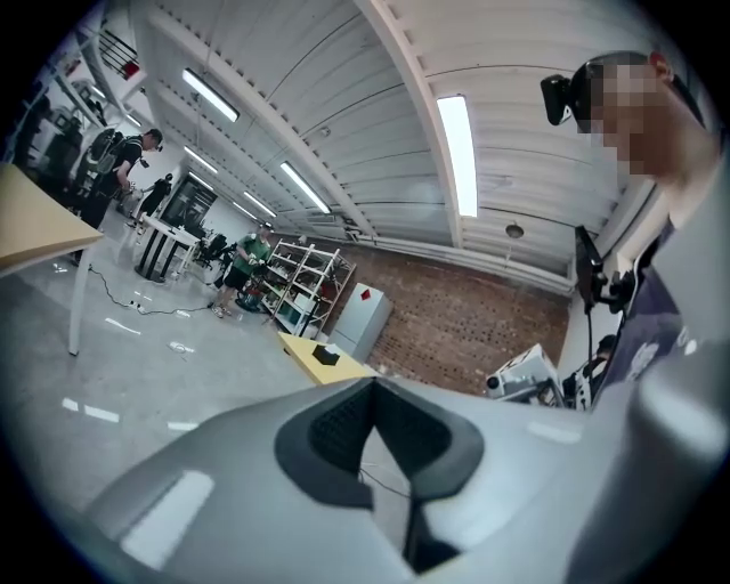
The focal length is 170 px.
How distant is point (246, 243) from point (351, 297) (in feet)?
6.099

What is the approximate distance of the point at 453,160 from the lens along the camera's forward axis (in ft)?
3.674

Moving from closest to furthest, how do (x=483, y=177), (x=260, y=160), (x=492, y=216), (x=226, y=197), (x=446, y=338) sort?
(x=483, y=177), (x=492, y=216), (x=446, y=338), (x=260, y=160), (x=226, y=197)

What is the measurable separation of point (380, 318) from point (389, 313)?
0.273 m

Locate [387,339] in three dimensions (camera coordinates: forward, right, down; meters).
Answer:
(2.770, 0.297, 0.774)

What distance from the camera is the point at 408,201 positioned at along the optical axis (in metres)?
2.380

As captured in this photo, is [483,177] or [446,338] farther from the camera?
[446,338]

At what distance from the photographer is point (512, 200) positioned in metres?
1.440

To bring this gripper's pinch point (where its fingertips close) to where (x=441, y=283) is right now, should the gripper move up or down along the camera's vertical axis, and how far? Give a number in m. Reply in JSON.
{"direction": "up", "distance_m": 0.202}

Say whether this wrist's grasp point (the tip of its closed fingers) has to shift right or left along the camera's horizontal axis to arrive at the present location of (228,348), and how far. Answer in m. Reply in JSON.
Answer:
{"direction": "left", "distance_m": 1.619}

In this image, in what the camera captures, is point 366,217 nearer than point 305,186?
No

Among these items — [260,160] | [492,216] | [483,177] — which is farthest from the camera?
[260,160]

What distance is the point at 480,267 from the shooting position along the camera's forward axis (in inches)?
90.93

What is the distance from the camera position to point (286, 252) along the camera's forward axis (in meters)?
4.861

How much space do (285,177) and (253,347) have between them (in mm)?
3462

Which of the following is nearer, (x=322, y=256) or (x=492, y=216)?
(x=492, y=216)

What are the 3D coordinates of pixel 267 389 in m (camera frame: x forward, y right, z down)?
(1.375, -0.971, 0.928)

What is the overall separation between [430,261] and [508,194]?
1638 mm

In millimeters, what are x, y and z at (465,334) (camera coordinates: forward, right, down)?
(2206, 1363, 597)

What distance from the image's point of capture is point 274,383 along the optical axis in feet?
5.010

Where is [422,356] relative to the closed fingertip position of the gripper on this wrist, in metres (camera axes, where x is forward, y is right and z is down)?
(2.285, 0.780, 0.893)

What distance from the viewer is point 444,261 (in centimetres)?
276.4

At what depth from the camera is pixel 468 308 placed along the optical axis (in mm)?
2321

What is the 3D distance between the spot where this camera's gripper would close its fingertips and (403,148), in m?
2.247

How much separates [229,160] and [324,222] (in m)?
3.101

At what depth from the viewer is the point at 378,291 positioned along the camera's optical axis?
2.499 meters

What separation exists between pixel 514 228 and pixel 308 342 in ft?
6.974
